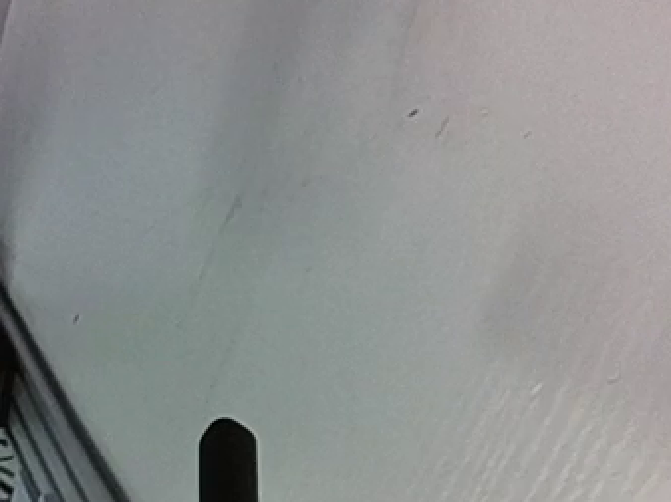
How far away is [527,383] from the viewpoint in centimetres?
18.8

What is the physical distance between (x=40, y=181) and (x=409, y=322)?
0.365 meters

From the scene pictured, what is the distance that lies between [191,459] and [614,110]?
9.55 inches

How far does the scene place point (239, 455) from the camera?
0.424ft

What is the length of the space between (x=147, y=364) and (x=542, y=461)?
0.750 ft

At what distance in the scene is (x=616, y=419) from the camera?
0.167 meters

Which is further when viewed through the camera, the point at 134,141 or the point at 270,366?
the point at 134,141

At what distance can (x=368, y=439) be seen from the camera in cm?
23.1

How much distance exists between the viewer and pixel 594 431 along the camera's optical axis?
0.562ft

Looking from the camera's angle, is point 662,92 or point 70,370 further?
point 70,370

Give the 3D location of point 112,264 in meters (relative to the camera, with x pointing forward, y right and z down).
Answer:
(0.381, -0.129, 0.007)

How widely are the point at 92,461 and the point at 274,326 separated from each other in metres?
0.192

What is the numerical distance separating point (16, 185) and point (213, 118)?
298mm

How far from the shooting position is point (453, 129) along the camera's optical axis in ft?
0.699

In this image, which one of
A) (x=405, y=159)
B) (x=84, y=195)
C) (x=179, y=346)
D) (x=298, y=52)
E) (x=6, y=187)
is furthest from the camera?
(x=6, y=187)

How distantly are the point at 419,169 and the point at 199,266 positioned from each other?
0.438 ft

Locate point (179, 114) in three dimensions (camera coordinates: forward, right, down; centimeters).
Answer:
(33.4, -7.7, -7.0)

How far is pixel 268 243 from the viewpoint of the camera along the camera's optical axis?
0.910ft

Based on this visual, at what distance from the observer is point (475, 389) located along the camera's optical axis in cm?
20.1

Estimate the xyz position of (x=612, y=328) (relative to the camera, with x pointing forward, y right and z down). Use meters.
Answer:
(0.171, 0.074, 0.019)

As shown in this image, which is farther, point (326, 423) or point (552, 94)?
point (326, 423)

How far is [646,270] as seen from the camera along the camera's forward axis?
16.5 cm

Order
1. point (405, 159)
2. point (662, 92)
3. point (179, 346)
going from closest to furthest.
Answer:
point (662, 92)
point (405, 159)
point (179, 346)
